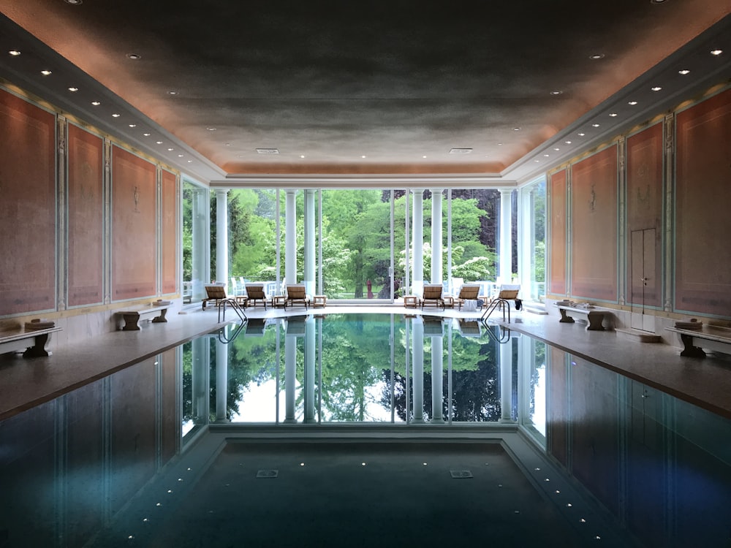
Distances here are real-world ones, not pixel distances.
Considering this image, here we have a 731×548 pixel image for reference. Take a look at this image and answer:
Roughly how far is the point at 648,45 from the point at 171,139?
9.34 metres

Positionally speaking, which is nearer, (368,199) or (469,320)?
(469,320)

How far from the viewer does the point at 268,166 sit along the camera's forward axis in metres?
18.2

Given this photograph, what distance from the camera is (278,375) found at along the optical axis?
6.97 metres

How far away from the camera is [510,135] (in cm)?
1366

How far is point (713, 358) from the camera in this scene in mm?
7715

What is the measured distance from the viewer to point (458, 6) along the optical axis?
22.0 ft

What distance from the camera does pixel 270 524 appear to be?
9.35ft

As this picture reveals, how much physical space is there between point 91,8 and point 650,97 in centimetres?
812

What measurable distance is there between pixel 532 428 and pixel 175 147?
11041 mm

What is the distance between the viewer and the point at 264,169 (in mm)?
18469

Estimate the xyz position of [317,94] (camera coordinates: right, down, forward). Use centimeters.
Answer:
(-88, -330, 1023)

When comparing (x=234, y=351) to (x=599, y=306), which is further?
(x=599, y=306)

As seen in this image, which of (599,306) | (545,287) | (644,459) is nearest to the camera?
(644,459)

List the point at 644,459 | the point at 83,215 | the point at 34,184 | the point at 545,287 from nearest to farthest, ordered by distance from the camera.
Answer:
the point at 644,459
the point at 34,184
the point at 83,215
the point at 545,287

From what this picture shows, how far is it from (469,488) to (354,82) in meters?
7.68

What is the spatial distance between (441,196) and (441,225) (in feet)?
3.25

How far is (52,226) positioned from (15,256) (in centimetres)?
108

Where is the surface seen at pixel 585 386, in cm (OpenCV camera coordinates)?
(240, 122, 607)

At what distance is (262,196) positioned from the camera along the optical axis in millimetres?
20234

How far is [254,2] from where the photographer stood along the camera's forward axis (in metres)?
6.56

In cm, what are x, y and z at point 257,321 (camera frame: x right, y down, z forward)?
(-273, 119, 1407)
